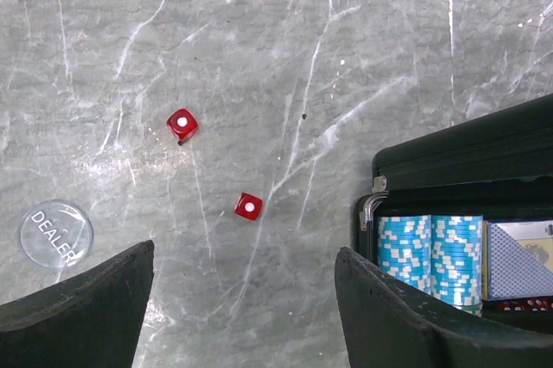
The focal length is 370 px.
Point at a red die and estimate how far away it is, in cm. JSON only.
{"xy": [182, 124], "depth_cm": 26.6}
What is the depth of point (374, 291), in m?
0.099
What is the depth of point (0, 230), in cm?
26.4
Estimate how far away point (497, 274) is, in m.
0.295
